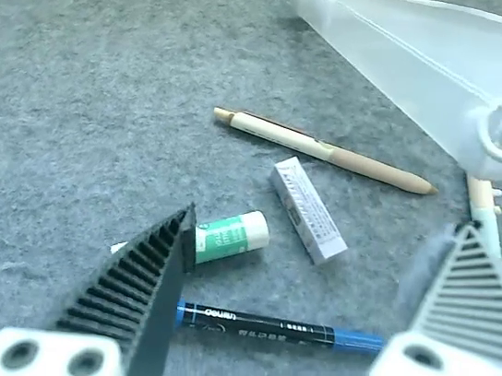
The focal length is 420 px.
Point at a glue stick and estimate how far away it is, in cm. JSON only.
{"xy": [228, 237], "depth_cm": 21.4}
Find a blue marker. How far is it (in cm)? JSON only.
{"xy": [193, 315], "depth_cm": 20.4}
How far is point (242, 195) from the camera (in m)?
0.245
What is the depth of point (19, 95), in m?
0.271
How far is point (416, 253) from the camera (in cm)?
23.4
